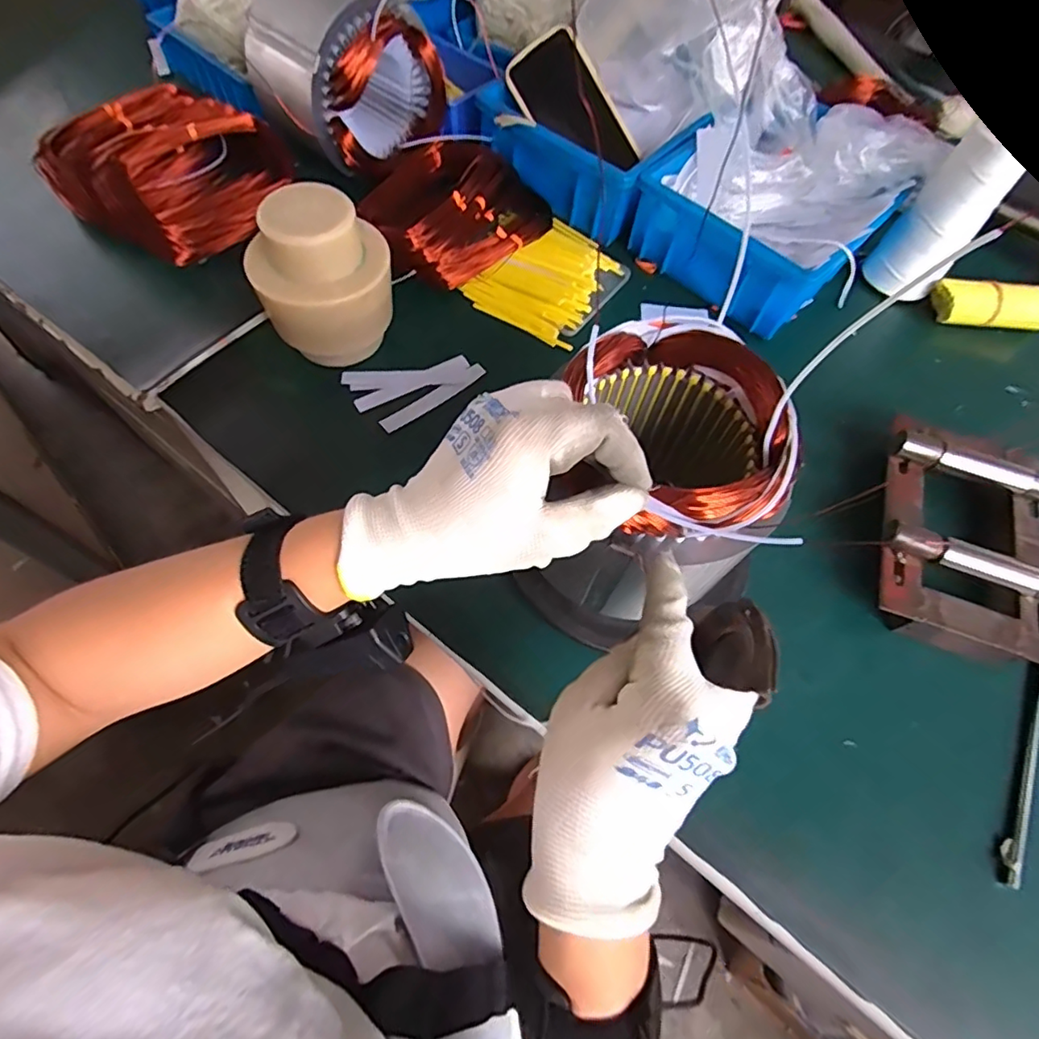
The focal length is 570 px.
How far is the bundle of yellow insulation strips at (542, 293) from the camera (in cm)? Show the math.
Edges: (472, 278), (571, 349)
Real span ≈ 12.5 cm
Span in pixels = √((571 - 472)² + (349 - 278)²) = 122 px
Depth = focal length · real span / span in pixels = 570 · 12.5 / 122 = 58.4 cm
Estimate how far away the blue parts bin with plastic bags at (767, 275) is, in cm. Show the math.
Edges: (641, 176), (878, 231)
Real span ≈ 25.4 cm
Span in pixels = √((878 - 641)² + (231 - 176)²) = 243 px
Depth = focal length · real span / span in pixels = 570 · 25.4 / 243 = 59.6 cm
